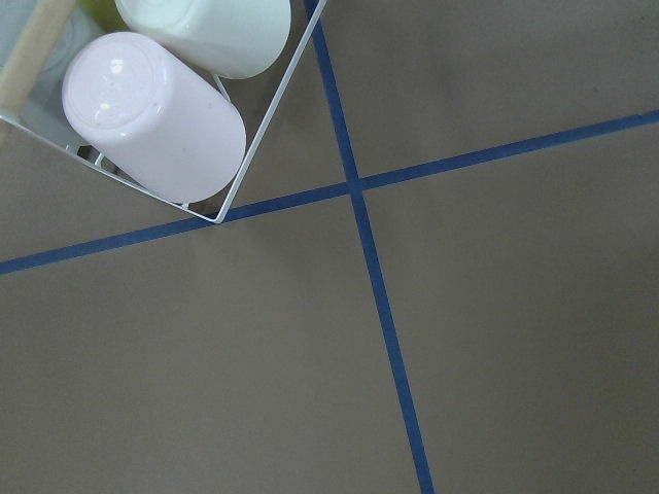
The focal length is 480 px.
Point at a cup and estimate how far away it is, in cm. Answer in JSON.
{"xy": [136, 102], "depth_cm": 21.9}
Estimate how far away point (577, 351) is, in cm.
36.8
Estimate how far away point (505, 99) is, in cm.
38.3
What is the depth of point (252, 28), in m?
0.27
